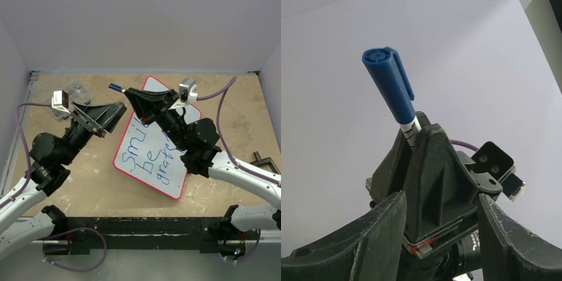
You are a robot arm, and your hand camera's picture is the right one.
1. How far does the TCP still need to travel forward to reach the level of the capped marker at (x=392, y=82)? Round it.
Approximately 2 centimetres.
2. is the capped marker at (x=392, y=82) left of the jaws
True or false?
True.
